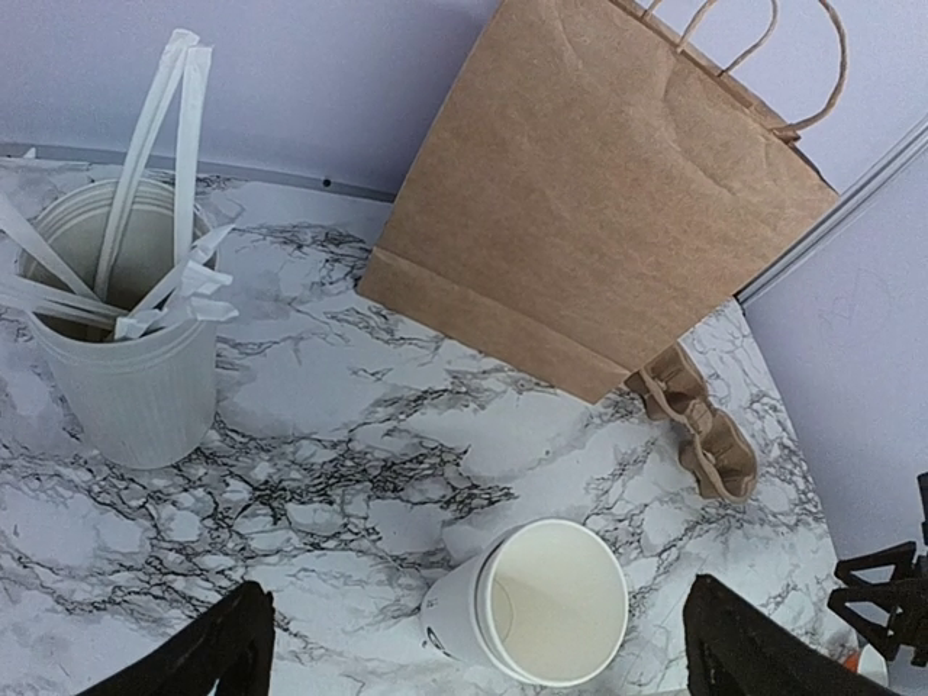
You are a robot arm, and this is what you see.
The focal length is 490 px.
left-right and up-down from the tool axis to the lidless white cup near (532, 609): Right 3.9 centimeters, down 19.0 centimeters
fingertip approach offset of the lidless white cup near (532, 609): 13.7 centimeters
